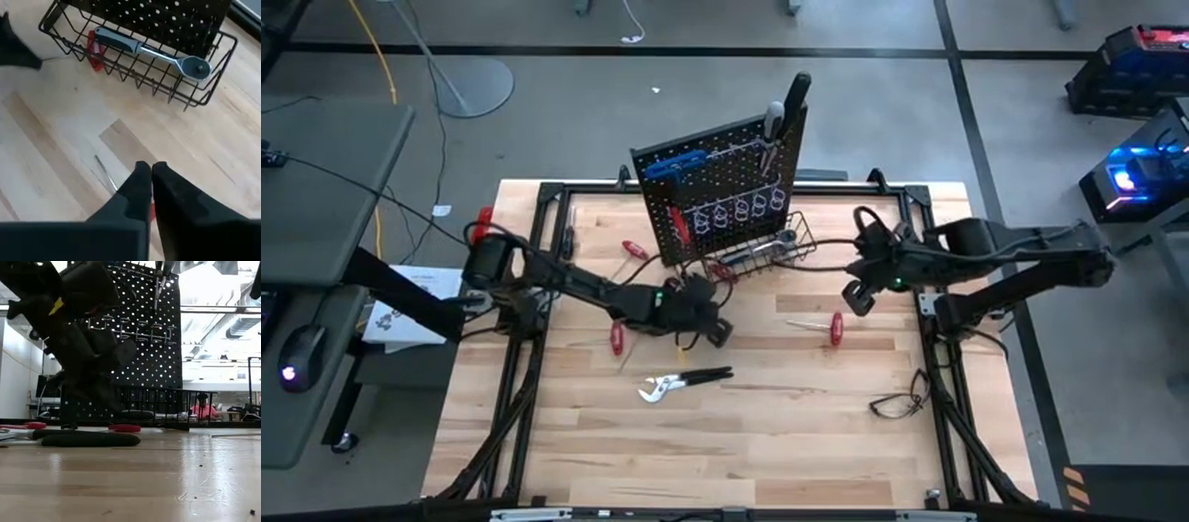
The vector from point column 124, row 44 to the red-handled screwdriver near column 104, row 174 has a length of 20.6 centimeters.
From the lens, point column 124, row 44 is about 37.3 centimeters away.
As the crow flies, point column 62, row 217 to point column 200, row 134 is 24.2 centimeters.
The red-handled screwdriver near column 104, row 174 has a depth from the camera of 35.4 centimeters.
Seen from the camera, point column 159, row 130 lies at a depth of 36.9 centimeters.
